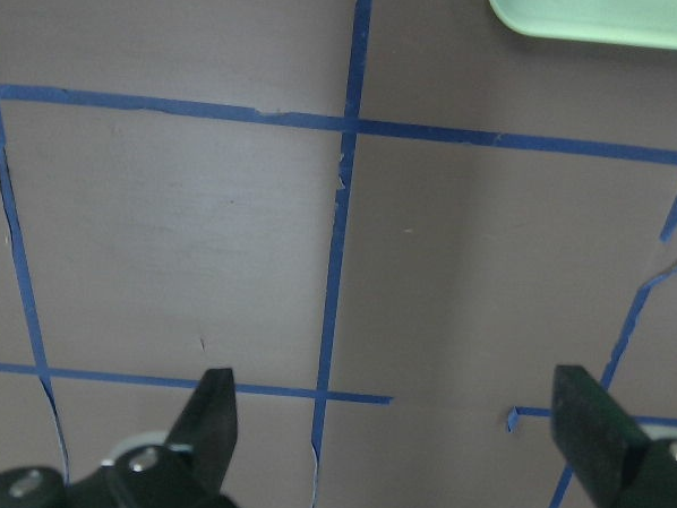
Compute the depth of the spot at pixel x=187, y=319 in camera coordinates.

42.7cm

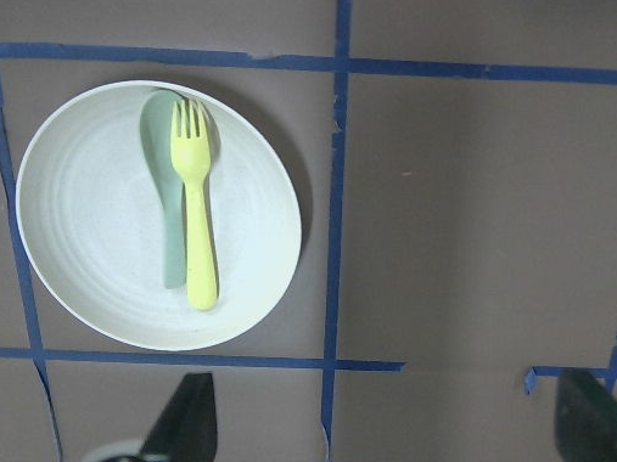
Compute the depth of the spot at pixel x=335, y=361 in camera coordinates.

47.2cm

